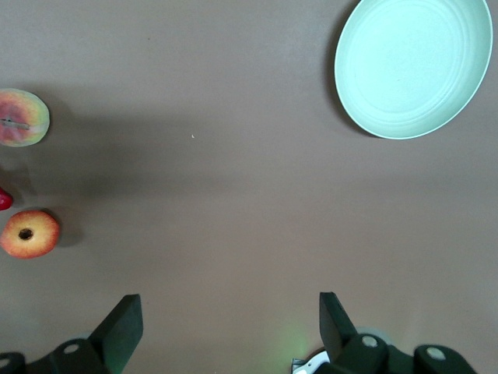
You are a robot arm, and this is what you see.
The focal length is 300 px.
(1) Work out how much the end effector should move sideways and vertically to point at the plate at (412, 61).
Solution: Right by 25.4 cm; up by 21.3 cm
(2) Is the fruit at (29, 235) leftward or rightward of the gripper?
Solution: Left
(3) How far does the arm still need to advance before the fingertips are even with the plate?
Solution: 30.3 cm
